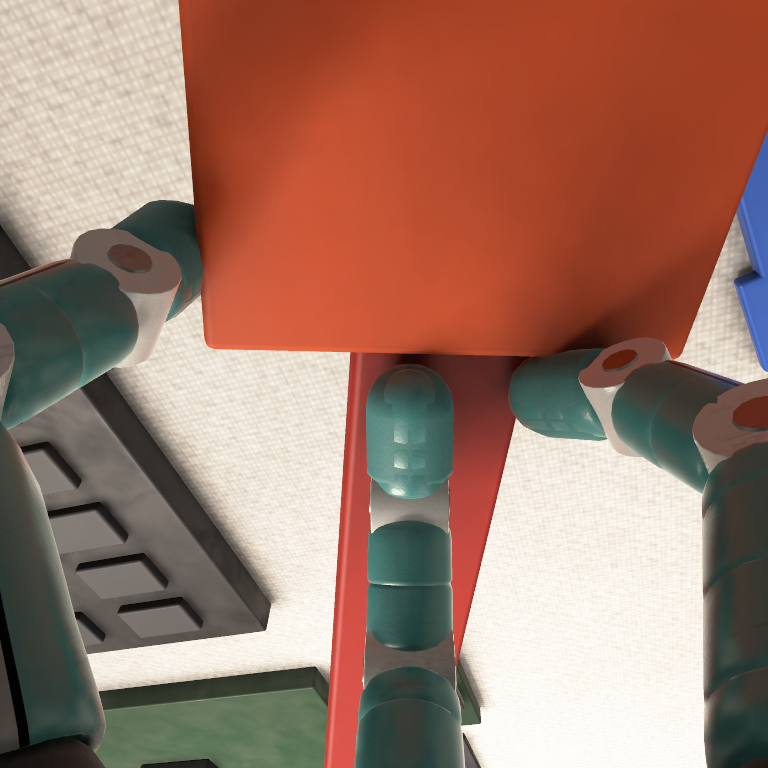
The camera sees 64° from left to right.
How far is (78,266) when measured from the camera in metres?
0.09

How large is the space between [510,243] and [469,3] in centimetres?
3.9

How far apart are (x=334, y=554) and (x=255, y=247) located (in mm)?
368

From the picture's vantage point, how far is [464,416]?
0.473 ft

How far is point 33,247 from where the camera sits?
0.989 ft

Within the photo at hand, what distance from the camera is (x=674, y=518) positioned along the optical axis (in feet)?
1.34

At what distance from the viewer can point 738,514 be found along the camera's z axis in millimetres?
69

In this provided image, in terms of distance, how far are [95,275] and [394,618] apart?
82 mm

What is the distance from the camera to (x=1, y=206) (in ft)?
0.95

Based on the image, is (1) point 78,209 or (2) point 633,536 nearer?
(1) point 78,209

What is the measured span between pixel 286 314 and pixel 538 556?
37.3 centimetres

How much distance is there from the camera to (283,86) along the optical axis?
0.317 feet

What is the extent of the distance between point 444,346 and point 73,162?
231 mm

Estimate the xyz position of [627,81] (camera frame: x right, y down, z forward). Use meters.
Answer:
(0.040, -0.050, 0.101)

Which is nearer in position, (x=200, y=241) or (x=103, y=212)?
(x=200, y=241)

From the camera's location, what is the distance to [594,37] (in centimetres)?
9.7

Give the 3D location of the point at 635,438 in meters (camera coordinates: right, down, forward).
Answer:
(0.042, 0.009, 0.102)

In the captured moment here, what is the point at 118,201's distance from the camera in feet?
0.94

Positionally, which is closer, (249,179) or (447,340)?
(249,179)

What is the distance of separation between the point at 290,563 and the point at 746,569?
0.42 m

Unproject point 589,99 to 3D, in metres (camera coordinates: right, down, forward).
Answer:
(0.034, -0.047, 0.102)

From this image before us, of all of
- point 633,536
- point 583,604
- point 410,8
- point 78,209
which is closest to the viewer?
point 410,8

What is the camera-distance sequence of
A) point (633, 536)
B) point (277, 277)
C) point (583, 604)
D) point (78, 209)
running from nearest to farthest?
point (277, 277)
point (78, 209)
point (633, 536)
point (583, 604)
